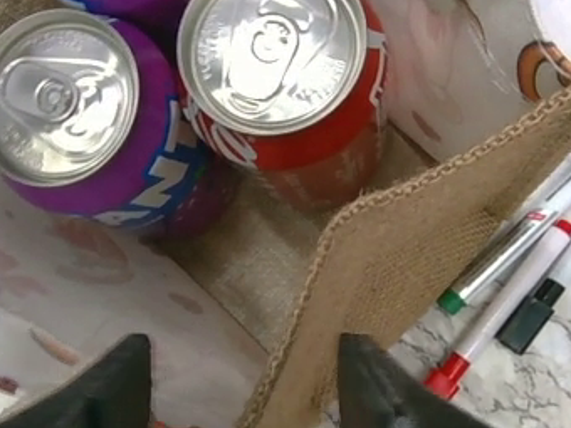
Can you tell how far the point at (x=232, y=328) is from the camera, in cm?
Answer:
around 27.0 centimetres
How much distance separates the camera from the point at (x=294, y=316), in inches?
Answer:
around 5.6 inches
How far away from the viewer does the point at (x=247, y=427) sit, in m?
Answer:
around 0.140 metres
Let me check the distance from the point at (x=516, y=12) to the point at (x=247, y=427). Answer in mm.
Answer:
around 108 millimetres
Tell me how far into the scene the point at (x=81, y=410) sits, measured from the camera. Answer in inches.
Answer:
around 3.7 inches
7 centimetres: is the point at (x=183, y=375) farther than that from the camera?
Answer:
yep
